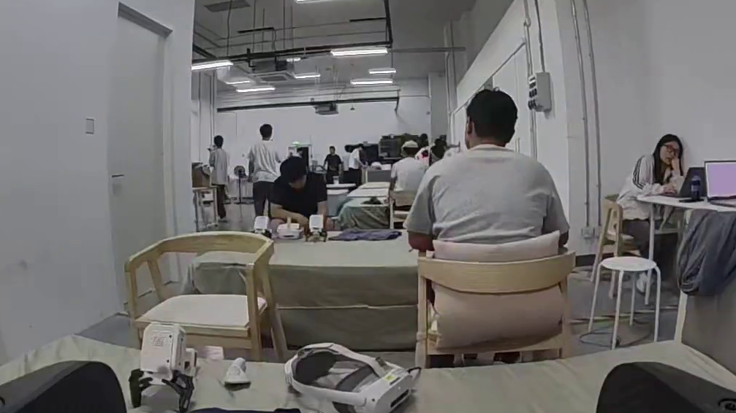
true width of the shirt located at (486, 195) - 49cm
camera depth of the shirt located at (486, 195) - 131cm
